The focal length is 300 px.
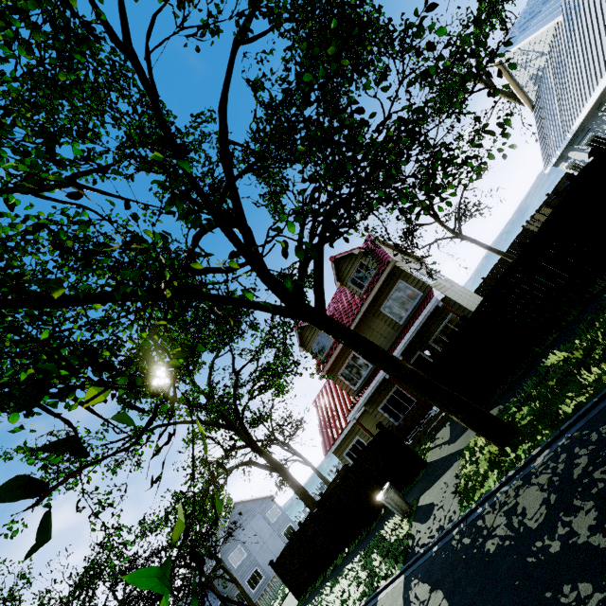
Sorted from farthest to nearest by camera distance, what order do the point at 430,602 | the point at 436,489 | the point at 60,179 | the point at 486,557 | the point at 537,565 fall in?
the point at 436,489 > the point at 430,602 > the point at 486,557 > the point at 537,565 > the point at 60,179

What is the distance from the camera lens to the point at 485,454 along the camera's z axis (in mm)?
7703

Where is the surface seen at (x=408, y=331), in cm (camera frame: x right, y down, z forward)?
(493, 135, 1415)

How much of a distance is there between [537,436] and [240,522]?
42.9 m

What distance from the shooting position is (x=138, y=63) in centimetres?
740

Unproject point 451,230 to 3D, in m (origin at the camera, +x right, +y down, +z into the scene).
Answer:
(12.39, -6.06, 25.33)

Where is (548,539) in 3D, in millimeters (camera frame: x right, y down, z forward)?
(3377, 3247, 4164)

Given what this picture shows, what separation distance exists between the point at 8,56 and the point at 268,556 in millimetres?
46995

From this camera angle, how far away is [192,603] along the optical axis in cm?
108

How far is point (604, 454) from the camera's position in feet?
14.1

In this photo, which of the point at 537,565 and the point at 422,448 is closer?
the point at 537,565

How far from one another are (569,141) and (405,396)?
1745 cm

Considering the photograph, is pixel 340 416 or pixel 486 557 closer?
pixel 486 557

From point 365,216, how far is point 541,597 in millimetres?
6464

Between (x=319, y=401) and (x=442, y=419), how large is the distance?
11.5 meters

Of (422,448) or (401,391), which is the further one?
(401,391)

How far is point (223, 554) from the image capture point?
1373 inches

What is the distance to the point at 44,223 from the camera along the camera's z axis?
331cm

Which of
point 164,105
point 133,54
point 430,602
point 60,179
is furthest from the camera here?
point 164,105

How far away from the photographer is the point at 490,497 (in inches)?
248

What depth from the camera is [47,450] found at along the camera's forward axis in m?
1.11

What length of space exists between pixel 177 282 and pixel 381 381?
492 inches

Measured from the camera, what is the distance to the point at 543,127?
20.2 m
